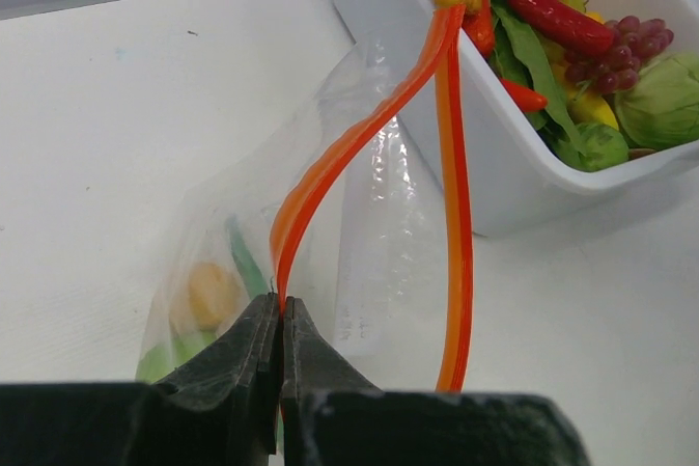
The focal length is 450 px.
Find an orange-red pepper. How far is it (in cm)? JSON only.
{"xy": [531, 101], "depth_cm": 35.3}
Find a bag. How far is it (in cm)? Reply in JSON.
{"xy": [253, 207], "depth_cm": 42.6}
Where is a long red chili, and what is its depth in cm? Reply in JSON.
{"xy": [567, 31], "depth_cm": 40.9}
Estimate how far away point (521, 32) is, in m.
0.42
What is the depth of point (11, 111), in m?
0.42
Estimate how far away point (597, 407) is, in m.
0.41
